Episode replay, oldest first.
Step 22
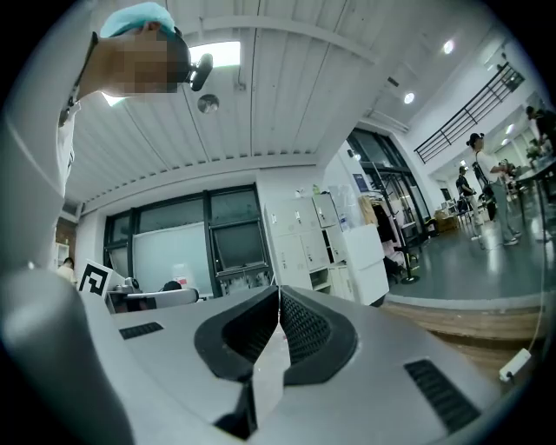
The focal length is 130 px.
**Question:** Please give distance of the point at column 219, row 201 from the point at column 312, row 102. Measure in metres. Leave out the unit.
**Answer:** 2.2

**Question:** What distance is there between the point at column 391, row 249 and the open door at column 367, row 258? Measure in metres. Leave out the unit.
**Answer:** 1.4

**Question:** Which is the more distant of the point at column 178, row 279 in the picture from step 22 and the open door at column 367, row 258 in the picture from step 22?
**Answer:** open door at column 367, row 258 in the picture from step 22

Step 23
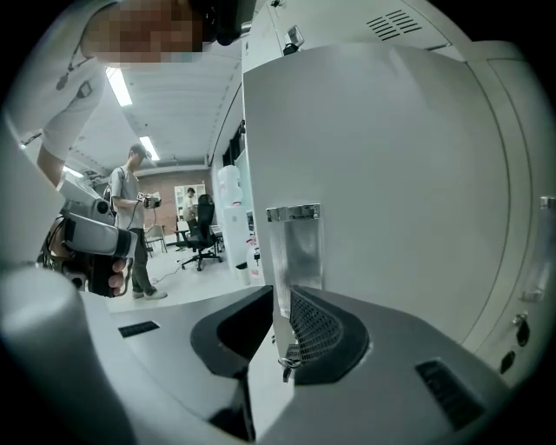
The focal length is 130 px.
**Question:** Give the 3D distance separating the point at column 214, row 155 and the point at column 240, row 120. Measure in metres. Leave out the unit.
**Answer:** 1.8

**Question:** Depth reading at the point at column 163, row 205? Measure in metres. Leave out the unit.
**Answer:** 3.4

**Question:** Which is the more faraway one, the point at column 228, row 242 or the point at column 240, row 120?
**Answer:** point at column 240, row 120

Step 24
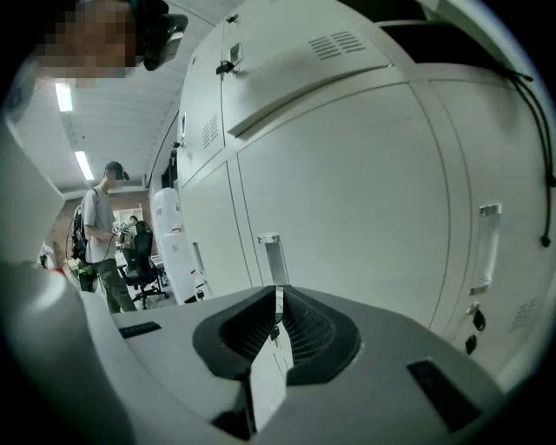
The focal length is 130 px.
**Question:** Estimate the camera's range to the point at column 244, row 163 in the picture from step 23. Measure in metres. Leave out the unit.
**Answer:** 2.5

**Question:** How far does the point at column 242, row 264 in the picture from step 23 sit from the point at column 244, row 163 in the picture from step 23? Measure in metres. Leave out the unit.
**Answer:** 2.0

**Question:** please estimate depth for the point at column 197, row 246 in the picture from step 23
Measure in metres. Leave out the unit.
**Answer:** 1.8

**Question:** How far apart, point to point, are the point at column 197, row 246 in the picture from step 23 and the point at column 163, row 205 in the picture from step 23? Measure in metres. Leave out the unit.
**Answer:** 3.1

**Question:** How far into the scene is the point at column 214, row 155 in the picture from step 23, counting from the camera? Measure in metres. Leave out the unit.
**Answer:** 3.4

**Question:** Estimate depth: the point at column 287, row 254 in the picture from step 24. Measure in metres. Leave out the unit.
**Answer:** 0.2

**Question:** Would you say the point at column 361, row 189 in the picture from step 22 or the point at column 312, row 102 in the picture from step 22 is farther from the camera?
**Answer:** point at column 361, row 189 in the picture from step 22

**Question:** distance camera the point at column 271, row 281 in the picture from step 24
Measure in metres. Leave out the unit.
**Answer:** 0.2

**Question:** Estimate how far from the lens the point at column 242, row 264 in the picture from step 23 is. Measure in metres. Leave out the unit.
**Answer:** 1.4

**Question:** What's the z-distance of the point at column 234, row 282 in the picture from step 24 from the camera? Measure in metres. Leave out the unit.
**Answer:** 0.3

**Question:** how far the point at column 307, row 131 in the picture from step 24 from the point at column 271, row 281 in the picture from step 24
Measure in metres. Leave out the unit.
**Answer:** 0.2

